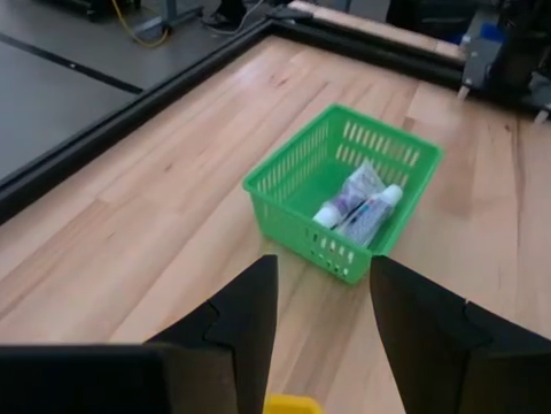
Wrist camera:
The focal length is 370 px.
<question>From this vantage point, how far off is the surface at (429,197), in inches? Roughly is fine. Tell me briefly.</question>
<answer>14 in or so.</answer>
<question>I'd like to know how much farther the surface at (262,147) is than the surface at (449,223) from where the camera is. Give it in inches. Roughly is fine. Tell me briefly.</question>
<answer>Depth difference is 2 in.</answer>
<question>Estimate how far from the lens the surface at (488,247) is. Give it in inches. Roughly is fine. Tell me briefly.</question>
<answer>It's roughly 13 in from the lens.</answer>
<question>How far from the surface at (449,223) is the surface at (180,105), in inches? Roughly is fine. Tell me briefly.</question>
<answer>12 in or so.</answer>
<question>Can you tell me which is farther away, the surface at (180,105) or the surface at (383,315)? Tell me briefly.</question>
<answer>The surface at (180,105), by depth.</answer>
